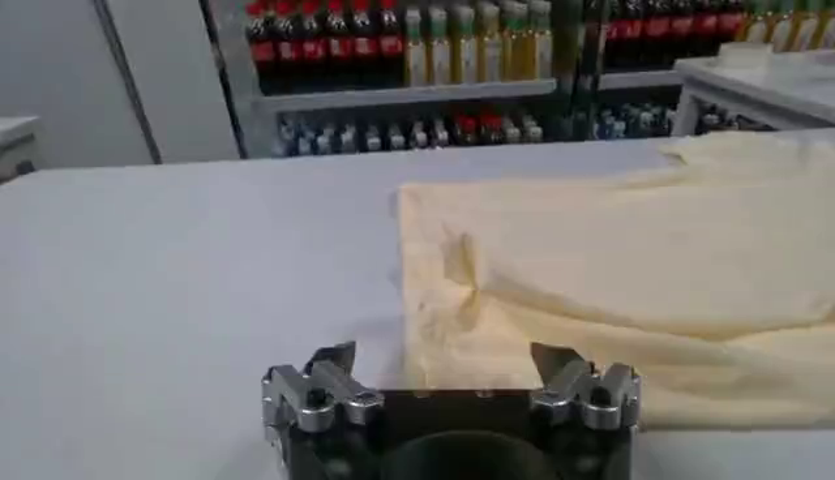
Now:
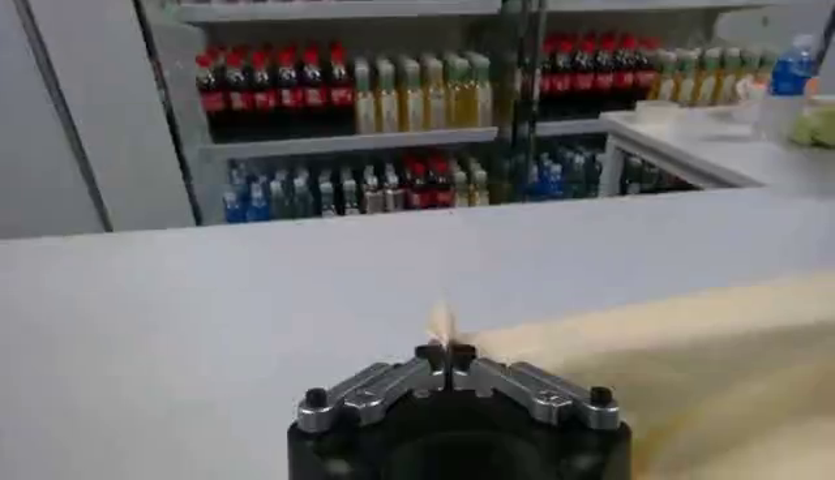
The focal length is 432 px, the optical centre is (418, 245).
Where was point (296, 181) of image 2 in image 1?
[344, 137]
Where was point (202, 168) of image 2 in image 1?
[252, 121]
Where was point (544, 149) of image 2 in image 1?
[607, 106]
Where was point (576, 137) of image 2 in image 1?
[643, 92]
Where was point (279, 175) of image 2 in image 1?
[328, 130]
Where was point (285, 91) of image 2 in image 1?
[333, 41]
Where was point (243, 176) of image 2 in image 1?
[292, 132]
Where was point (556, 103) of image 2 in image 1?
[624, 52]
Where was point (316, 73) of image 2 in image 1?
[365, 21]
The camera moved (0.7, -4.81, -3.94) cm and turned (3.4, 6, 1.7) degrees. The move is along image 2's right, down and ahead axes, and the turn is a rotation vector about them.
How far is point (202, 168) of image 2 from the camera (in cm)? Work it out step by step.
Match in image 1: (252, 121)
Lens distortion: small
With the camera's turn undone = (252, 121) rotated by (-3.4, -6, -1.7) degrees = (197, 149)
Parallax in y = 149 - 168 = -19 px
Pixels from centre = 149 - 245 = -96 px
Depth = (focal length · move down - pixels from centre · move ahead) / parallax = (432 · (-4.81) - (-96) · (-3.94)) / (-19) = (-2077.92 - 378.24) / (-19) = -2456.16 / (-19) = 129.3 cm
